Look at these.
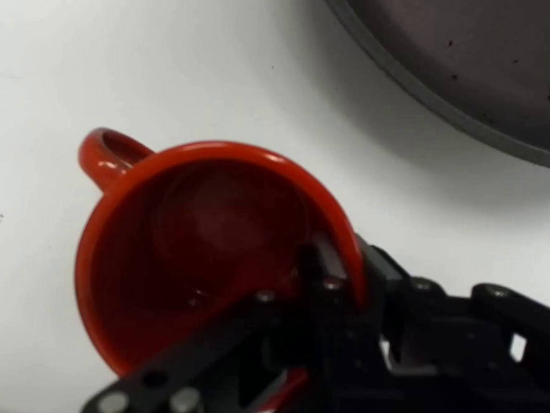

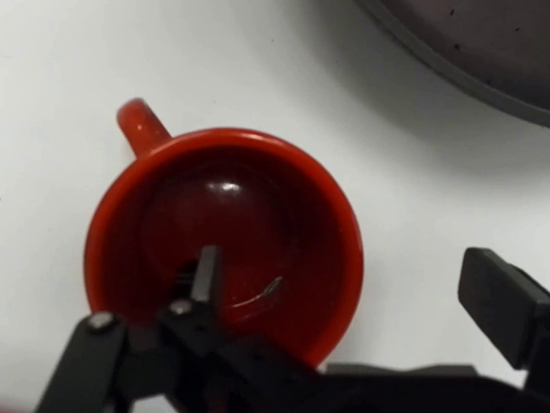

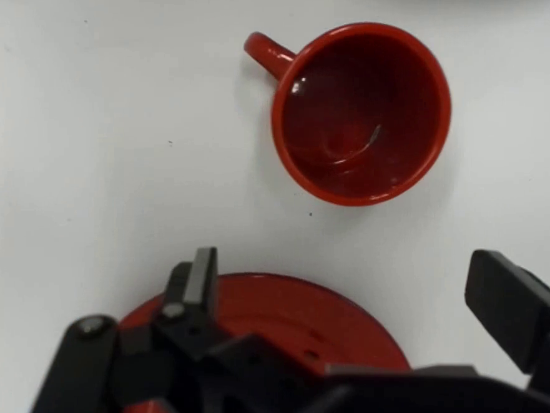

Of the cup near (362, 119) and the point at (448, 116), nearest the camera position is the point at (448, 116).
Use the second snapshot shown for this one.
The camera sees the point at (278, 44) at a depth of 22.1 cm.
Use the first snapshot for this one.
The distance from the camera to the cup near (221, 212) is 19.5 cm.
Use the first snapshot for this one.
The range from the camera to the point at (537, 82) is 23.6 cm.
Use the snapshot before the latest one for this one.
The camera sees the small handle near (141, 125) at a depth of 16.5 cm.
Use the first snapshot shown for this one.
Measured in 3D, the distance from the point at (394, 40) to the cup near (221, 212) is 11.8 cm.
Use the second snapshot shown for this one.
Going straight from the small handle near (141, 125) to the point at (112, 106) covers 6.1 cm.
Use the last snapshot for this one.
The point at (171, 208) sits 31.5 cm from the camera.
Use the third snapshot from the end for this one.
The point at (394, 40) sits 22.3 cm from the camera.
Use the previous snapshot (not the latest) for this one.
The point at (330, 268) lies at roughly 17.2 cm from the camera.
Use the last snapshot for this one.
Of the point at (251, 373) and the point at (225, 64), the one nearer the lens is the point at (251, 373).
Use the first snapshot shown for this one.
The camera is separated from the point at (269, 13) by 22.3 cm.
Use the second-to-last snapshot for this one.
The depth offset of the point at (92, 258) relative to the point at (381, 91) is -8.5 cm.
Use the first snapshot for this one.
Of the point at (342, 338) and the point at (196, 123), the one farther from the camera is the point at (196, 123).
